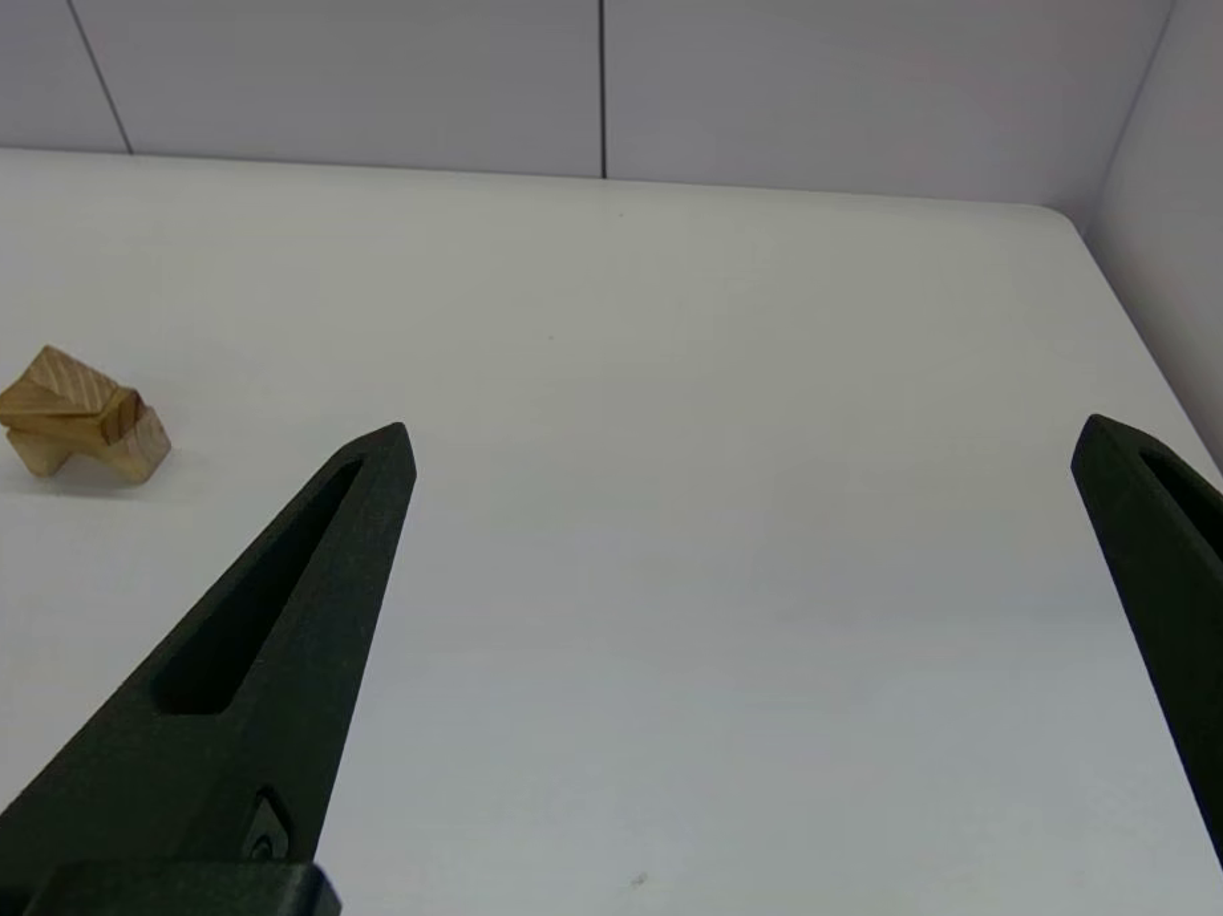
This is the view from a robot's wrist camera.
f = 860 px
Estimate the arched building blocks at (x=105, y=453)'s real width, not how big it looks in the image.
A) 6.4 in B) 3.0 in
B
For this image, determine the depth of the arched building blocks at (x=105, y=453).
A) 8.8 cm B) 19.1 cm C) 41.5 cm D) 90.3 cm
C
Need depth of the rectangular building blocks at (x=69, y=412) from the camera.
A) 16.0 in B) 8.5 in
A
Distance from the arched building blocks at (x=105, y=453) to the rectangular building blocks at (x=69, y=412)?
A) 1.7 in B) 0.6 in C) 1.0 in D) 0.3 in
C
